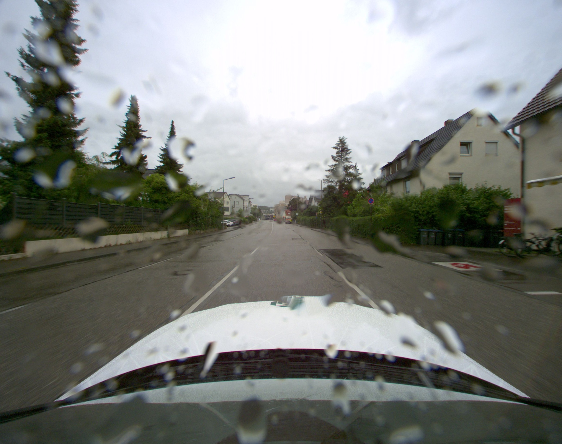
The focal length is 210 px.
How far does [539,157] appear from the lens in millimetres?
9460

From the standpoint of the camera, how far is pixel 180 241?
1660 centimetres

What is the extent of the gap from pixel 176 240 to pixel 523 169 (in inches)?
837

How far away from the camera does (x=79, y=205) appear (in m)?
11.3

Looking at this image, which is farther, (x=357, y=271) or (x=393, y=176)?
(x=393, y=176)

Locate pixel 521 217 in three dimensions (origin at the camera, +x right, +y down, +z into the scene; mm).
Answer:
(11341, -149, 10068)

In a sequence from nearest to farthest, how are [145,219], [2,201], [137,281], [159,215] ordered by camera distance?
[137,281] → [2,201] → [145,219] → [159,215]

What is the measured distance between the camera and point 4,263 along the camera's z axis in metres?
7.45

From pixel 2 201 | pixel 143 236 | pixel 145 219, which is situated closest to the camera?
pixel 2 201

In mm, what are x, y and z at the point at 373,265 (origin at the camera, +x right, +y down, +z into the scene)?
(3026, 1495, 7201)

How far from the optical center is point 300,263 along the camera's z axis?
25.0 feet

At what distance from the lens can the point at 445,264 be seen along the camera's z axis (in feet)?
23.3

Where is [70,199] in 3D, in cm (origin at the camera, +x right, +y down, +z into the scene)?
(-1218, -117, 1195)

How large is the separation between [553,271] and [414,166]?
15052 millimetres

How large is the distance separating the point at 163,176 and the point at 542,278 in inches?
1022

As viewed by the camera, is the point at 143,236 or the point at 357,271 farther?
the point at 143,236

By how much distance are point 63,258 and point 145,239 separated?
719cm

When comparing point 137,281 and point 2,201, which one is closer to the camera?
point 137,281

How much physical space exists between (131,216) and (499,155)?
29.1m

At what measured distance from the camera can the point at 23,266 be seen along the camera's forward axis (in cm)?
702

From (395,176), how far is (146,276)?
22.6m

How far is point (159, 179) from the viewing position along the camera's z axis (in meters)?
20.8

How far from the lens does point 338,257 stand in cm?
859
